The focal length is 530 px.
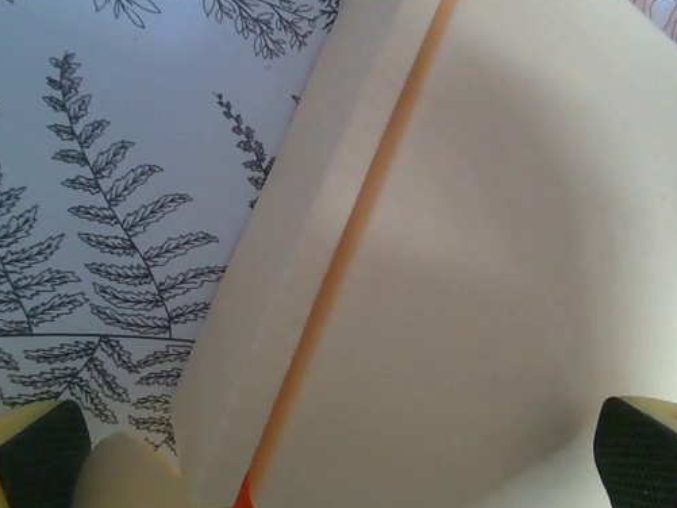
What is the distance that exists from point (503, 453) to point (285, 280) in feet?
0.17

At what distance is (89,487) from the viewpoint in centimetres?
10.2

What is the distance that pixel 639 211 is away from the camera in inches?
3.97

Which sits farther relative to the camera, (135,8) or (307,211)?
(135,8)

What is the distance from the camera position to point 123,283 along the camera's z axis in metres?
0.10

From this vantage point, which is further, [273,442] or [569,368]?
[569,368]

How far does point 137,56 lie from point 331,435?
0.08 meters

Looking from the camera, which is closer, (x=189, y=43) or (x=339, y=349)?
(x=339, y=349)

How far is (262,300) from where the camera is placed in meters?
0.08

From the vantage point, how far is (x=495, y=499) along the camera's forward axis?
97 millimetres

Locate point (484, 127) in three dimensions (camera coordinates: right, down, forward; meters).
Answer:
(0.023, -0.020, 0.083)

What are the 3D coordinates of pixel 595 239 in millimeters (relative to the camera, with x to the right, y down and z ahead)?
(47, -3, 97)

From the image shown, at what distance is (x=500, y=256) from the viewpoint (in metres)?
0.09

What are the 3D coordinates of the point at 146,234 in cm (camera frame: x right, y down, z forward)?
(-3.8, -0.4, 10.2)

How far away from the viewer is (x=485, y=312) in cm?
8.8

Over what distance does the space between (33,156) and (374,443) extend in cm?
7.7

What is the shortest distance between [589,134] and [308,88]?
0.06 m

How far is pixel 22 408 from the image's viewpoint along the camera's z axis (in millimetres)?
87

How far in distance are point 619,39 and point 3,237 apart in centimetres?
11.6

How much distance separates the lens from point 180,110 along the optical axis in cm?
10.2

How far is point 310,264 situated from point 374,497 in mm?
40
